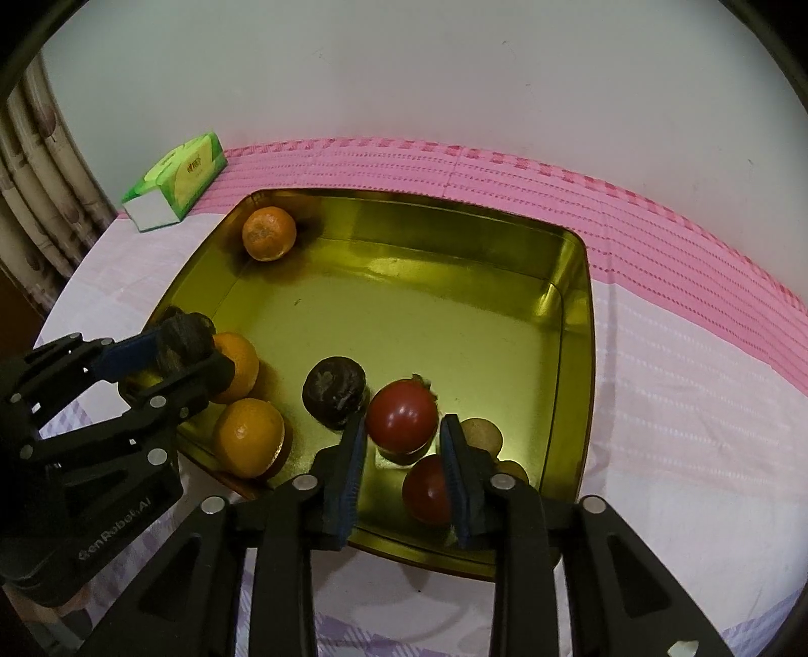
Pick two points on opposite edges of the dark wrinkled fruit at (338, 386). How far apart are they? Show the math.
True span: about 3.5 cm
Edges: (311, 415), (359, 364)
Span in pixels = sqrt((359 - 311)^2 + (415 - 364)^2) = 70 px
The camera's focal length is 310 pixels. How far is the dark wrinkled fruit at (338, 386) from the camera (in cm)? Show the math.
Depth = focal length * true span / span in pixels = 310 * 3.5 / 70 = 15.5 cm
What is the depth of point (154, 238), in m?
0.281
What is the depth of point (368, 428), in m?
0.117
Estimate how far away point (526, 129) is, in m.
0.247
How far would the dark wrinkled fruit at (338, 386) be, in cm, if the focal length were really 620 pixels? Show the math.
Depth = focal length * true span / span in pixels = 620 * 3.5 / 70 = 31.0 cm
